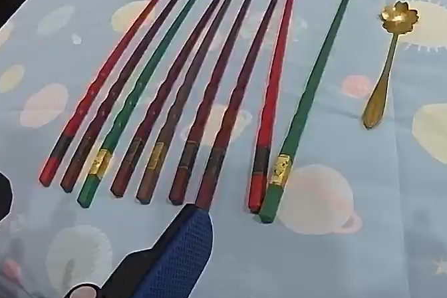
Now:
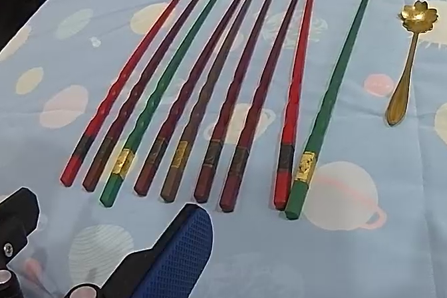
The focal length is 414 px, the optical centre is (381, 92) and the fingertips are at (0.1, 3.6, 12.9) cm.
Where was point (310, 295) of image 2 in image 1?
out of view
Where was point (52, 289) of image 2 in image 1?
[31, 289]
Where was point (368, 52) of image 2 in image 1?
[347, 53]
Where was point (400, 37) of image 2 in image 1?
[380, 38]
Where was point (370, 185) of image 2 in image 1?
[345, 188]
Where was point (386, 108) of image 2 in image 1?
[363, 110]
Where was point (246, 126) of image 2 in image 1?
[222, 128]
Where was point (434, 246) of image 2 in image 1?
[409, 251]
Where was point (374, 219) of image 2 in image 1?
[349, 224]
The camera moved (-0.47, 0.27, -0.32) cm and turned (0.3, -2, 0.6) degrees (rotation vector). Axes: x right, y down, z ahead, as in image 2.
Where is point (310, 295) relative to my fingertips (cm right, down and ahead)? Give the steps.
Match in image 1: out of view, so can't triangulate
Estimated depth ≈ 17.2 cm
Right of the camera ≈ -3.2 cm
Down from the camera ≈ 9.3 cm
From the fingertips = (right, down, depth) - fingertips = (-3.2, 9.3, 17.2) - (0.1, 3.6, 12.9) = (-3.3, 5.7, 4.3) cm
If I closed now, would that point be between the fingertips? no
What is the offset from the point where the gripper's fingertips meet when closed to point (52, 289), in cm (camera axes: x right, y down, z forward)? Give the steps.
Match in image 1: (31, 289)
Lens distortion: too large to triangulate
Estimated depth ≈ 15.5 cm
Right of the camera ≈ -18.4 cm
Down from the camera ≈ 11.0 cm
From the fingertips = (right, down, depth) - fingertips = (-18.4, 11.0, 15.5) - (0.1, 3.6, 12.9) = (-18.5, 7.4, 2.6) cm
If I closed now, would that point be between the fingertips? no
